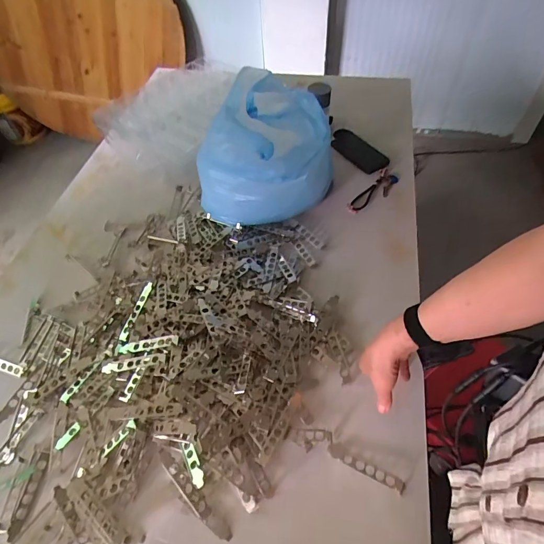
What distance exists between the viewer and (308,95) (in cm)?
75.9

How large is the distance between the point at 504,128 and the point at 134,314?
1948 mm

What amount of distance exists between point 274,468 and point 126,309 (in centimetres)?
36.7

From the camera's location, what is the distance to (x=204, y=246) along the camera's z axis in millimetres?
807

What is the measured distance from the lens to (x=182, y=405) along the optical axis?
1.973 ft

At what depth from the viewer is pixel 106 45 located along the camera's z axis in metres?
1.780

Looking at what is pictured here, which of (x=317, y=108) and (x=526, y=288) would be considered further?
(x=317, y=108)

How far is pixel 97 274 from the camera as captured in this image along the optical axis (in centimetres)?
81.2

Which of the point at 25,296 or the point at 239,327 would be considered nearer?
the point at 239,327

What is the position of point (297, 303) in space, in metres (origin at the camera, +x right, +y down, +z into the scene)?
(0.048, 0.059, 0.717)

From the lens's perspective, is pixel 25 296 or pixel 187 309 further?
pixel 25 296

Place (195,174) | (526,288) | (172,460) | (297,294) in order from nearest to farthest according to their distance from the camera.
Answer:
(526,288) → (172,460) → (297,294) → (195,174)

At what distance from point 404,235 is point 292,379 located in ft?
1.458

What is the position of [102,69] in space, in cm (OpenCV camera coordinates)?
(-83.7, -99.7, 186.1)

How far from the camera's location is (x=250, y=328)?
68.3cm

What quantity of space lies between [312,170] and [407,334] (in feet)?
1.471

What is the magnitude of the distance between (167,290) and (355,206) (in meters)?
0.462

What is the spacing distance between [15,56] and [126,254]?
171.5cm

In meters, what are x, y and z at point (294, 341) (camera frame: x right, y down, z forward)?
(0.041, 0.125, 0.675)

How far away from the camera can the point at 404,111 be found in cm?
112.7

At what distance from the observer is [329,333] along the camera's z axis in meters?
0.693

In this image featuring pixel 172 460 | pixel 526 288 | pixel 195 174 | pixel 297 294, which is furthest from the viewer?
pixel 195 174

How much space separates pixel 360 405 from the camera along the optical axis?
62.6 cm
